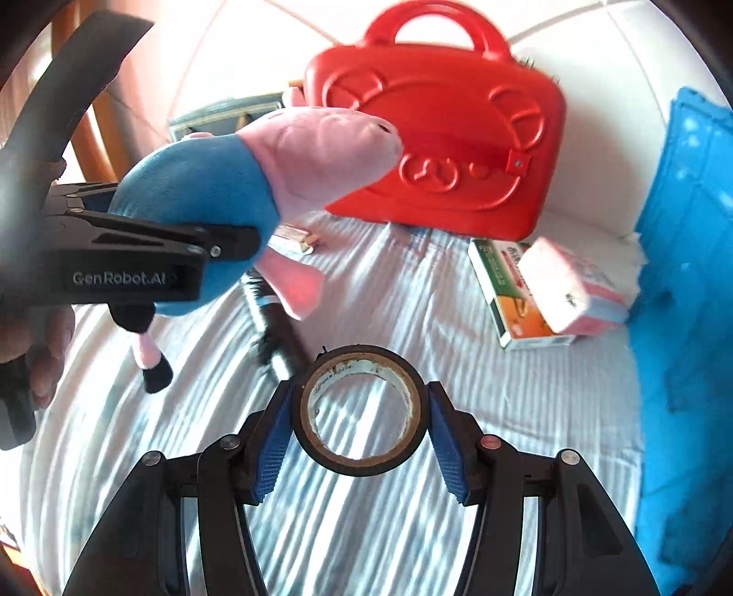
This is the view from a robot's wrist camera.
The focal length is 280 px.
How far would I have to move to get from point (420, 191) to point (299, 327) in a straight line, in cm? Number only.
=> 19.4
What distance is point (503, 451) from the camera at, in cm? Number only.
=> 6.7
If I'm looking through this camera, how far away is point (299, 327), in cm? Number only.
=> 26.1
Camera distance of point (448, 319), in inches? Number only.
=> 10.2
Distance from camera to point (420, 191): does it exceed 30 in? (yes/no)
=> No.
